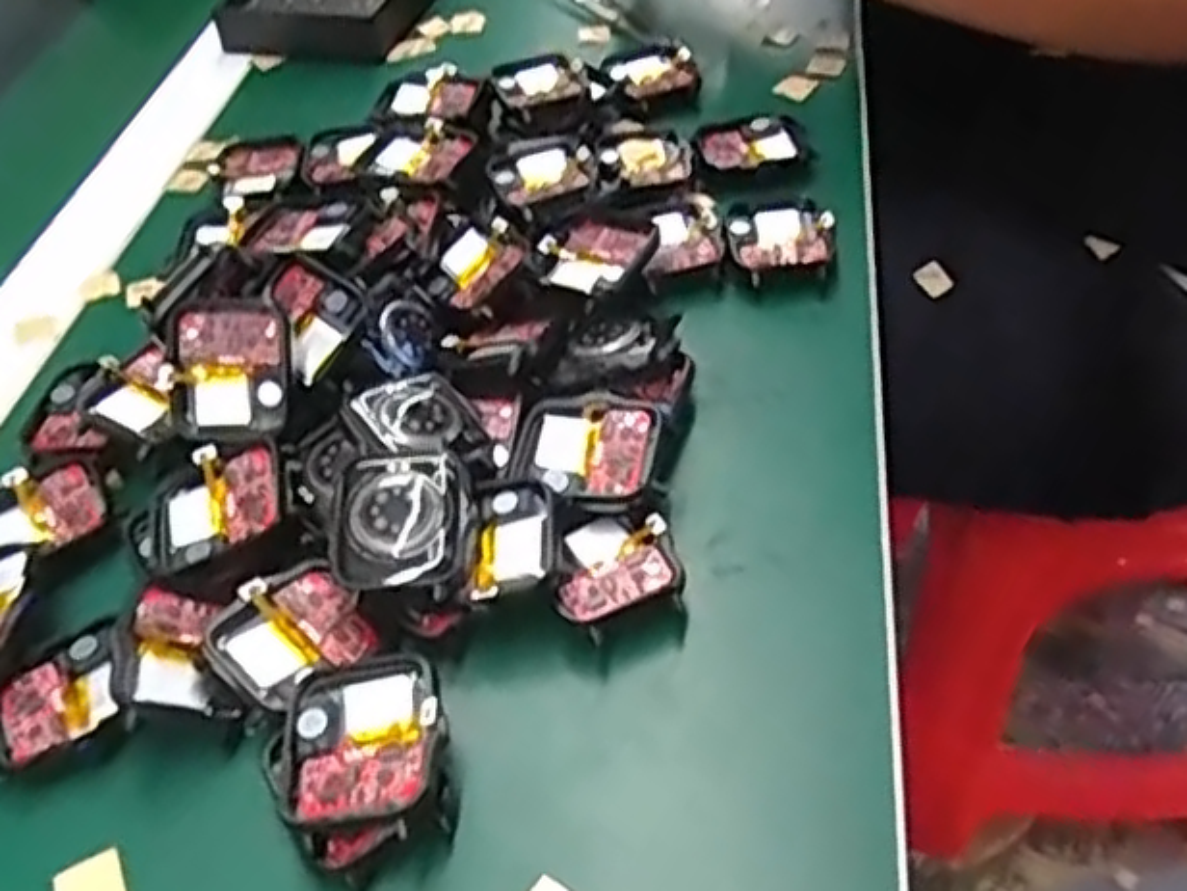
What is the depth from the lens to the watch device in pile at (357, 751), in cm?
27.6
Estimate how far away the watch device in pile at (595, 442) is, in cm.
33.6
